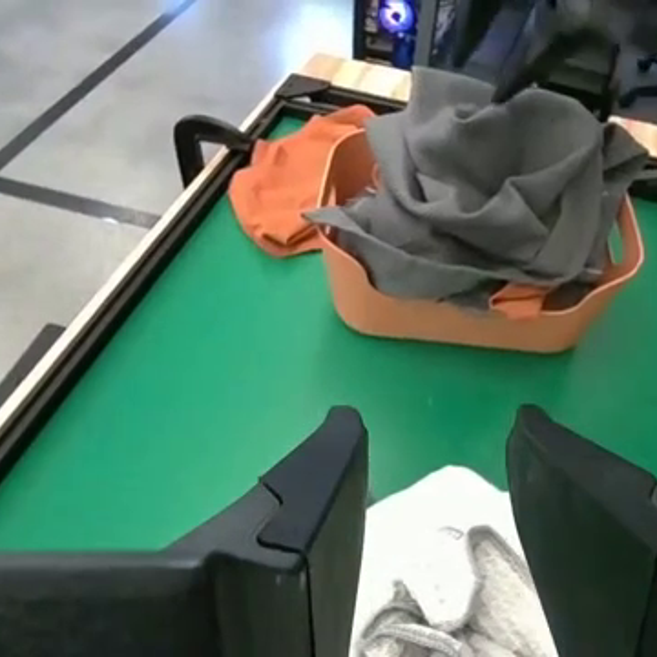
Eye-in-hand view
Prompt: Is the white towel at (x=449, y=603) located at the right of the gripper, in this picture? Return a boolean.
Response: True

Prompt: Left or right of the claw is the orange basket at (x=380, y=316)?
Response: left

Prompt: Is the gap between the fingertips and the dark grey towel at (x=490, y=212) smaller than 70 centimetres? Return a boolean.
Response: True

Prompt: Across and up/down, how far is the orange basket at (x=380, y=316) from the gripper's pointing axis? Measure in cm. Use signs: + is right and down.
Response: [-1.1, 11.7]

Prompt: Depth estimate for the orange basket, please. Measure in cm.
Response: 55.3

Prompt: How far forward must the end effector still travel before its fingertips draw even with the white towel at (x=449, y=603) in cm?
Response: 13.5

